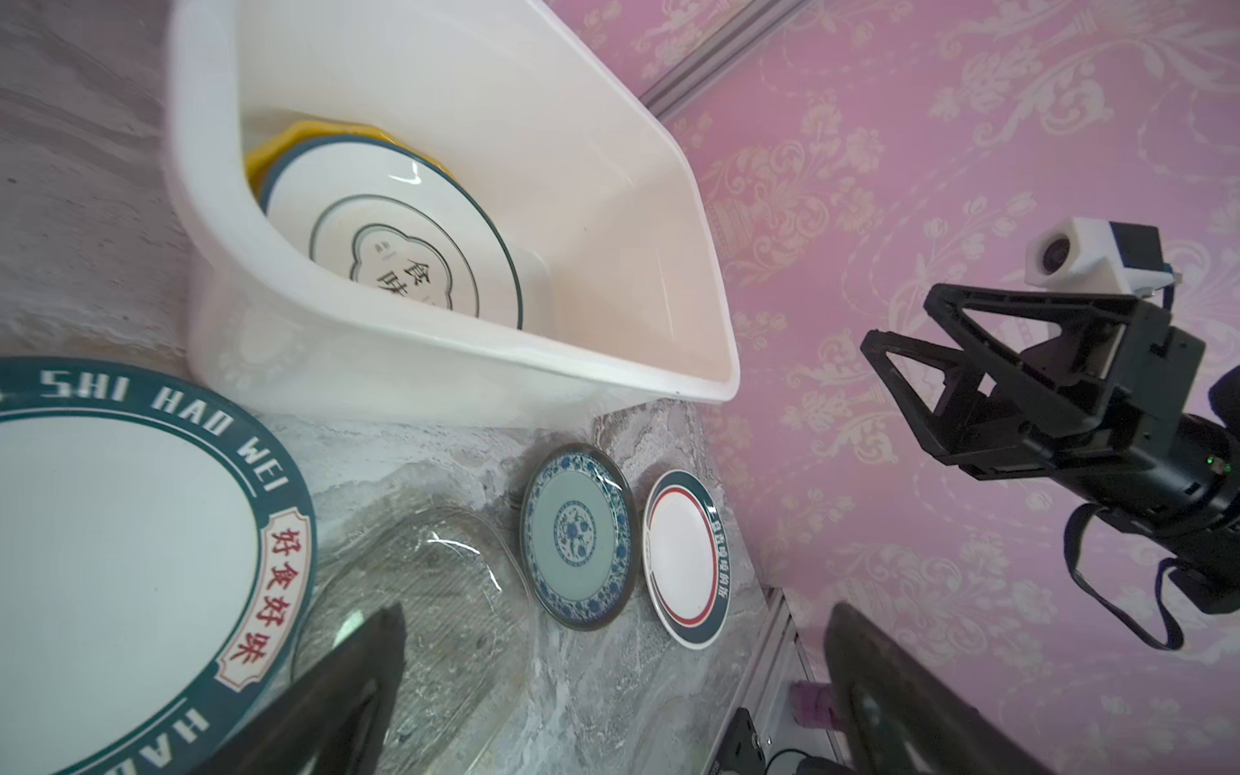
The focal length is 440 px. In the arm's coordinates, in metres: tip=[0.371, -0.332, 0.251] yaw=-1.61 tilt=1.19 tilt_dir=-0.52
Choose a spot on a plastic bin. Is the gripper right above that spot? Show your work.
Plastic bin: at (475, 79)
Where the gripper would land: (287, 631)
Offset right in the image ≈ -0.015 m (as if seen from straight overhead; perspective puts the point's pixel right of the landing spot)
Offset up in the image ≈ 0.314 m
Image right, in the arm's axes = (cos(yaw), sin(yaw)) = (cos(-1.61), sin(-1.61)) = (-0.039, -0.999)
Image up, in the arm's axes = (-sin(yaw), cos(yaw)) = (0.999, -0.039)
Move = offset right · image right + offset up · image up = -0.015 · (-0.039, -0.999) + 0.314 · (0.999, -0.039) = (0.314, 0.003) m
Target = tip + move = (0.371, -0.332) + (0.314, 0.003) = (0.685, -0.329) m
Length of the move = √(0.314² + 0.003²) = 0.314 m
Lined up (within 0.02 m)? 0.314 ≥ 0.02, so no
